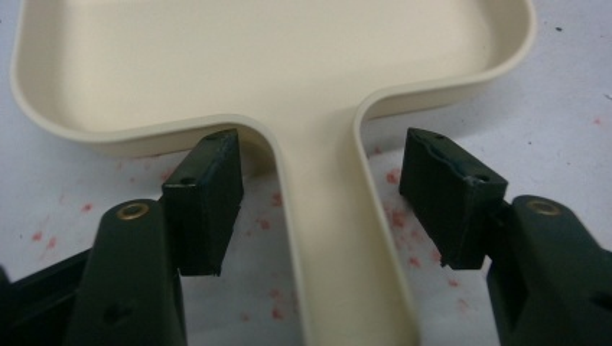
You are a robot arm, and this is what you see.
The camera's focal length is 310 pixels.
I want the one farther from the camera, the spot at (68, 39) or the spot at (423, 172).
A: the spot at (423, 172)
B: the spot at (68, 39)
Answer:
B
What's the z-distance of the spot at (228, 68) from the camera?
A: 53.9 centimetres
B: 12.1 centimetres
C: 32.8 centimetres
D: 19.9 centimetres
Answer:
B
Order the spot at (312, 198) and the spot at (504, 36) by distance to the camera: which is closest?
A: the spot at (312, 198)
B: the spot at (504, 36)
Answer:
A
